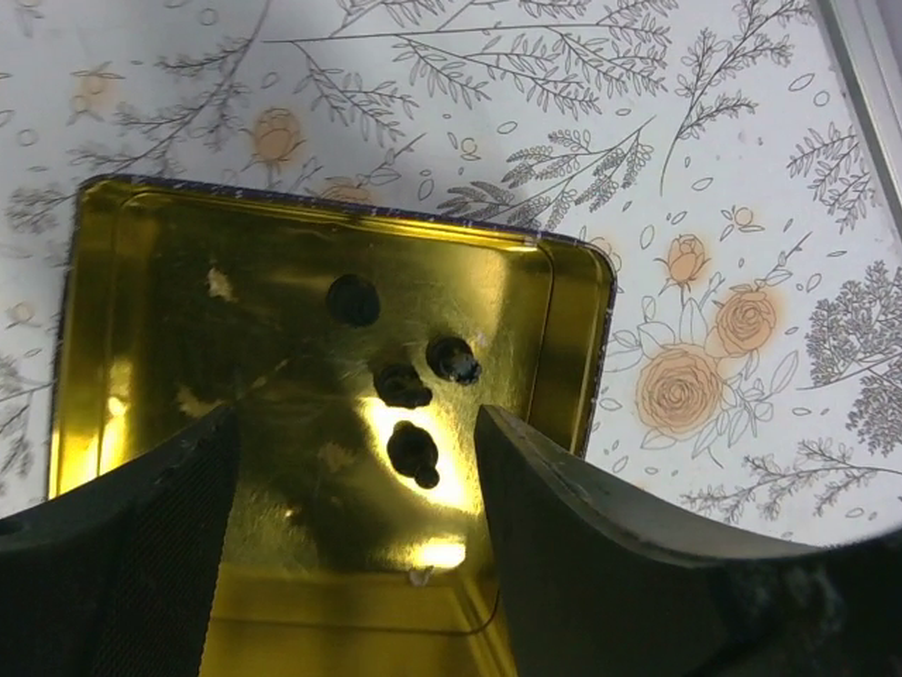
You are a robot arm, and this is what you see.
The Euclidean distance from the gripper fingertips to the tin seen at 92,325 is 10 centimetres.
